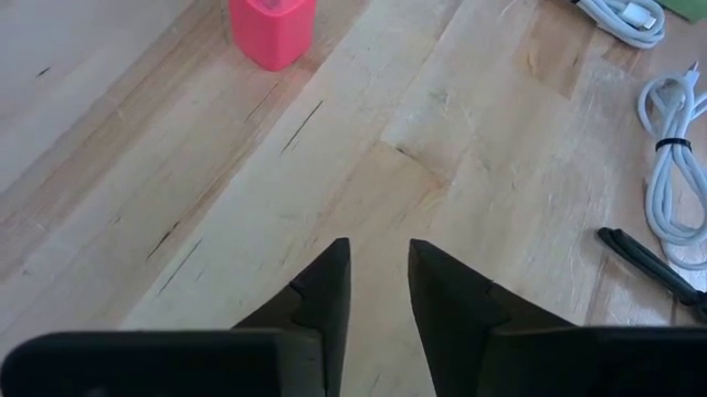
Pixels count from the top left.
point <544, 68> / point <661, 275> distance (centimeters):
13
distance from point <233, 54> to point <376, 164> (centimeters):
9
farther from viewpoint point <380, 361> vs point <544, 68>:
point <544, 68>
